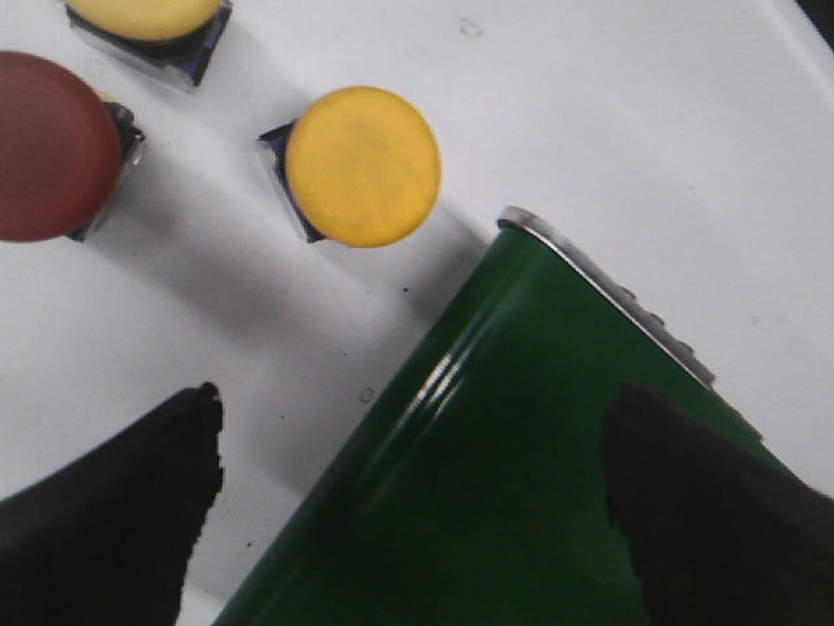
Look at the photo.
1. Would choosing the red button at (59, 137) be an error if the request was for whichever of the red button at (59, 137) and the yellow button at (362, 157) is further left in the image?
no
2. Is the x-value of the red button at (59, 137) larger than that of the yellow button at (362, 157) in the image?
no
